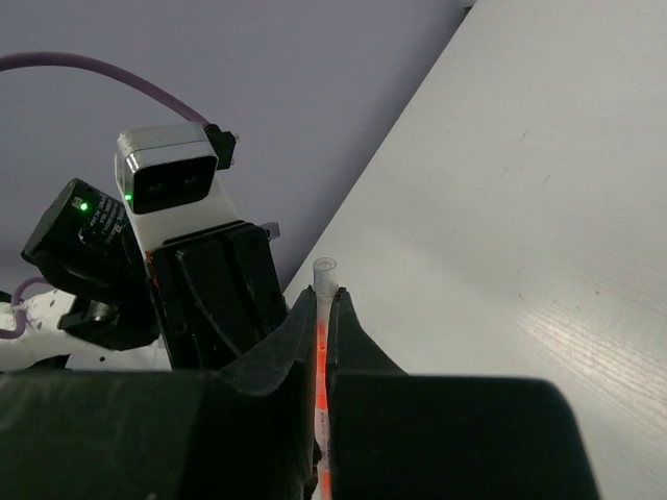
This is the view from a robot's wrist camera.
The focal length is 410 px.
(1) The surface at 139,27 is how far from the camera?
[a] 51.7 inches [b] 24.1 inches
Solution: [b] 24.1 inches
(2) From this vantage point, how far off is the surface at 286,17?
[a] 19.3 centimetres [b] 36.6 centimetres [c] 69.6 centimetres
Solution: [c] 69.6 centimetres
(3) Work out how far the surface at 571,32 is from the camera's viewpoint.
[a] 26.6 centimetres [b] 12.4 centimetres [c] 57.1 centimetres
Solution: [c] 57.1 centimetres
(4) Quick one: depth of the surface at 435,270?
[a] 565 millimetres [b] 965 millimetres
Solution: [a] 565 millimetres
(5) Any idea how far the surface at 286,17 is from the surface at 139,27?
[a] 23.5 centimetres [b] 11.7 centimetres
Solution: [a] 23.5 centimetres
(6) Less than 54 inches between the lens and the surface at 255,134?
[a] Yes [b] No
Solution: [a] Yes
